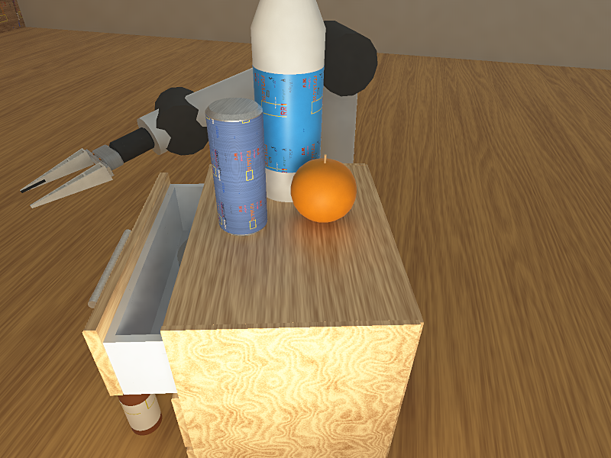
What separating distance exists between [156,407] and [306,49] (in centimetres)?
59.5

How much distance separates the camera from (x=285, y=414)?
424 millimetres

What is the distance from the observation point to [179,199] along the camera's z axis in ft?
1.935

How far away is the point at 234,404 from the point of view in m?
0.409

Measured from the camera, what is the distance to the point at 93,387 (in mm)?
760

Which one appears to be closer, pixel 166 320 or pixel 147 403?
pixel 166 320

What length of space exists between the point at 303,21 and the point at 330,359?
0.314 meters

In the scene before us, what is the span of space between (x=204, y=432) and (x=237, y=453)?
2.22 inches

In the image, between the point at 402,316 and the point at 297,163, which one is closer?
the point at 402,316

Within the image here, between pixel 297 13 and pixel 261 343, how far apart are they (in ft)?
0.992

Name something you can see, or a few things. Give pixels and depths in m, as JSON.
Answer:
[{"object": "can", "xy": [238, 164], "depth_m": 0.394}]

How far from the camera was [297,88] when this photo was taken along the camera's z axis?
0.426m

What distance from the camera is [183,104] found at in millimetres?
731

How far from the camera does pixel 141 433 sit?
2.251 feet

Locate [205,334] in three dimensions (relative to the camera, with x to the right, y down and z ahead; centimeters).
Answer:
(-8.3, 8.8, 34.8)

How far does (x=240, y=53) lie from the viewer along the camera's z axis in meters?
2.706

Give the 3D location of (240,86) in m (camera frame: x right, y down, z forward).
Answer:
(-0.111, -0.242, 0.714)

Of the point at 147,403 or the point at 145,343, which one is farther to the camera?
the point at 147,403
